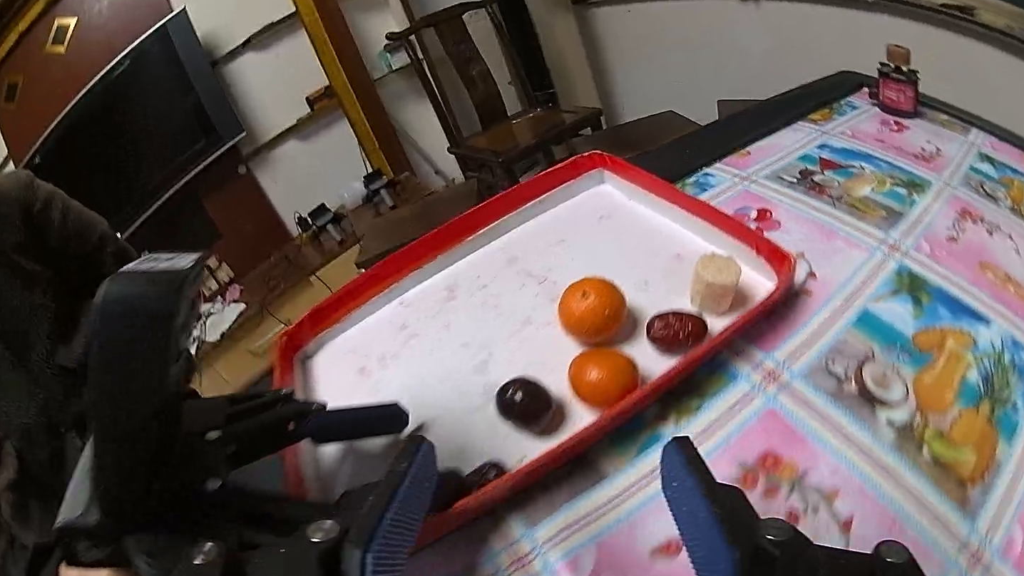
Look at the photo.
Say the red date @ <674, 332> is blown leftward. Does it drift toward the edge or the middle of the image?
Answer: The middle
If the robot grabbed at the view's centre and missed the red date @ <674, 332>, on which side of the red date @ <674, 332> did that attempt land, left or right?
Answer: Left
